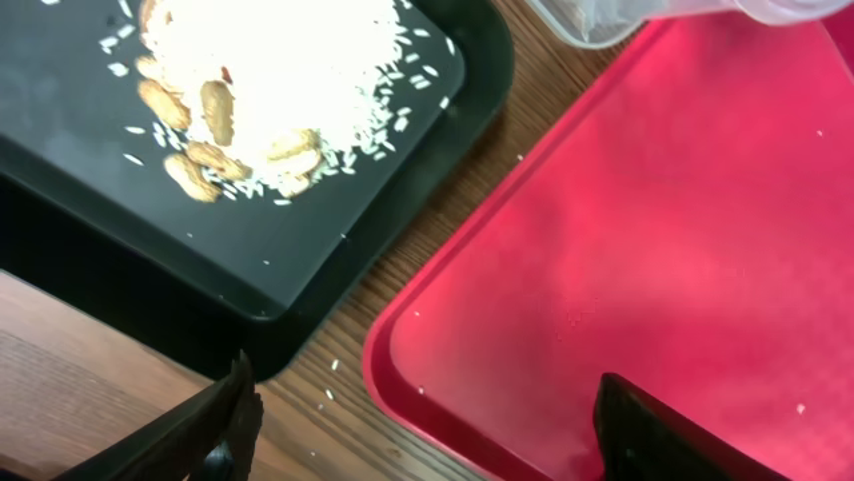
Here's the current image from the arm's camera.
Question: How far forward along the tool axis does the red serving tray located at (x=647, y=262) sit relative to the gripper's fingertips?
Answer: About 5.4 inches.

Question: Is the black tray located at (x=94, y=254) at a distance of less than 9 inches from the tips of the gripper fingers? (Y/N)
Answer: Y.

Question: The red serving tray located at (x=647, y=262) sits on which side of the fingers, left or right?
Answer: Right.

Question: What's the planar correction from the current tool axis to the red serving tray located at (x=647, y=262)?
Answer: 4.8 inches to the right, 1.6 inches down.

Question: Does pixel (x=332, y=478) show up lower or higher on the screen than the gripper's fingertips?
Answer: Lower.

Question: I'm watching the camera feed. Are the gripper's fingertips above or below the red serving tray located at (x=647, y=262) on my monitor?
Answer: Below.

